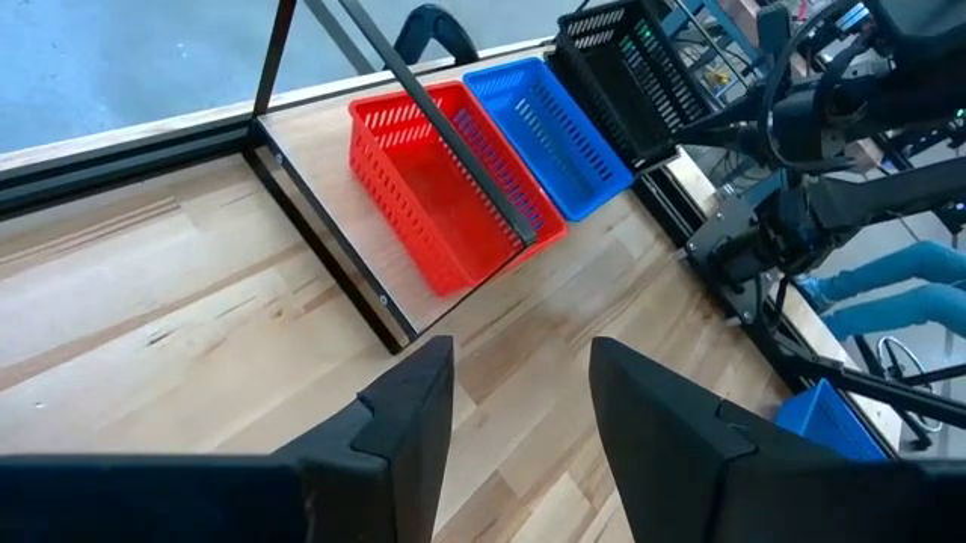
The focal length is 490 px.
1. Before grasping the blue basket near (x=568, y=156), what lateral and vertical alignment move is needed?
7.0 centimeters to the right and 0.1 centimeters up
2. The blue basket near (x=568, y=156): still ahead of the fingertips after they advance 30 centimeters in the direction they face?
Yes
